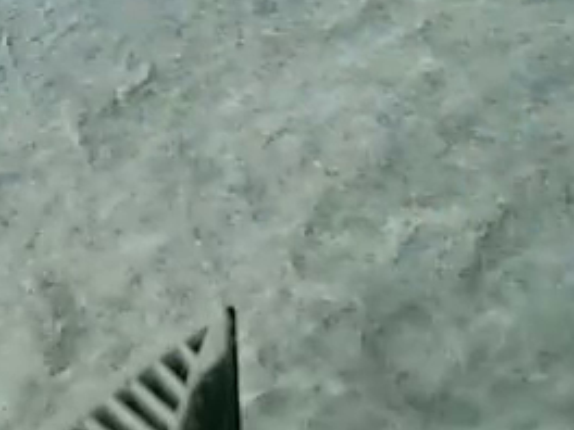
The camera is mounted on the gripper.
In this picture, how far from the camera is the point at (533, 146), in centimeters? 23.1
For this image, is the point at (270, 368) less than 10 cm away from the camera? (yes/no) No.
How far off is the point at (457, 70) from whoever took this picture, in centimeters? 25.2
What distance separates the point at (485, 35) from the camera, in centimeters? 25.6
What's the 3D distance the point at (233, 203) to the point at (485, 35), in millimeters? 80
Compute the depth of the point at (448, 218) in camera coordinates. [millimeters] 228
